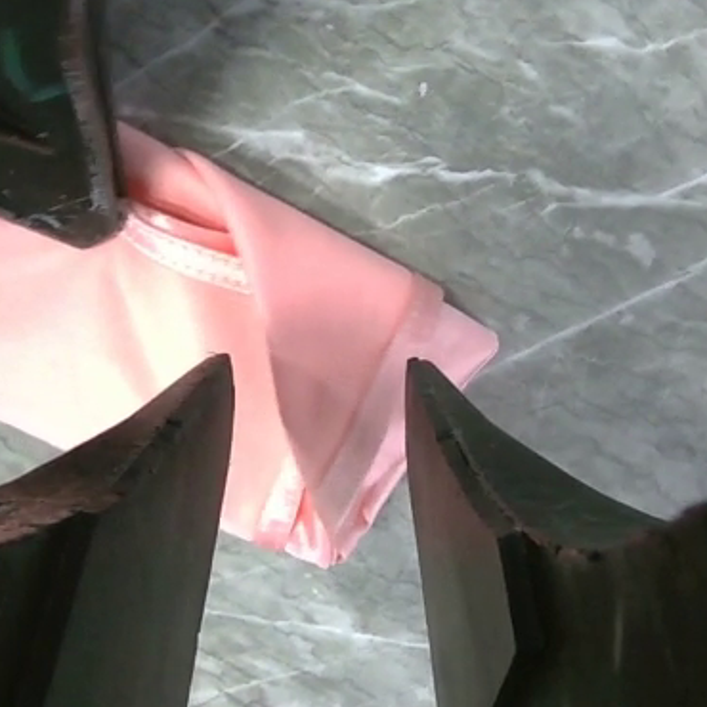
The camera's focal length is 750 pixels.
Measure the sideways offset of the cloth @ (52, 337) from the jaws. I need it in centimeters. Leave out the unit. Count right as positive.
-6.6
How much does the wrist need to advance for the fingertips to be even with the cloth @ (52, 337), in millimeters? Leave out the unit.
26
